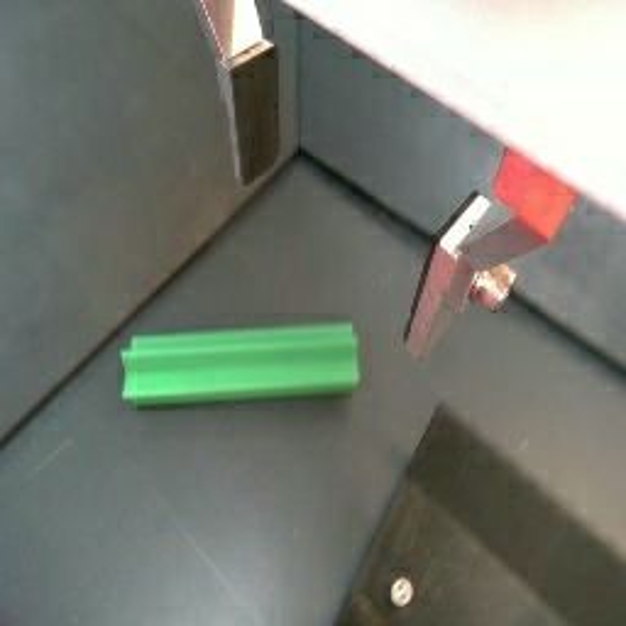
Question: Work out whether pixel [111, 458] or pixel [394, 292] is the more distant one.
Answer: pixel [394, 292]

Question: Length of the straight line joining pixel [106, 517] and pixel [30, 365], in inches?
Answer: 3.6

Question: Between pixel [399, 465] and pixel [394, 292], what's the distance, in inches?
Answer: 4.3

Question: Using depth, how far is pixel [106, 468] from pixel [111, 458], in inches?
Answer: 0.2

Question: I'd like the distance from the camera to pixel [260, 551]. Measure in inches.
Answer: 8.7

